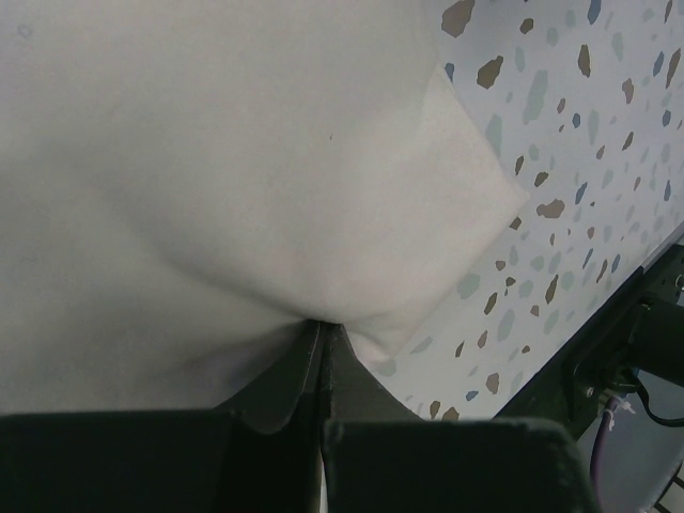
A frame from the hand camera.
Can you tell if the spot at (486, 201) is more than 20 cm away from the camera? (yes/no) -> No
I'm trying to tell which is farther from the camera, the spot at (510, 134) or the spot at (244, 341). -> The spot at (510, 134)
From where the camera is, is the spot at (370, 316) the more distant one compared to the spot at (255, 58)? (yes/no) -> Yes
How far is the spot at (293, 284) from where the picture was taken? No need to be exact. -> 13 cm
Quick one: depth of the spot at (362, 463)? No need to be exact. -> 3 cm
